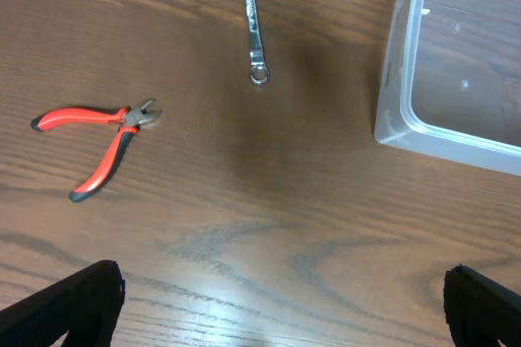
| lateral correction for the container at pixel (506, 83) | Right. |
| end effector to the container at pixel (506, 83) axial | 26.7 cm. |
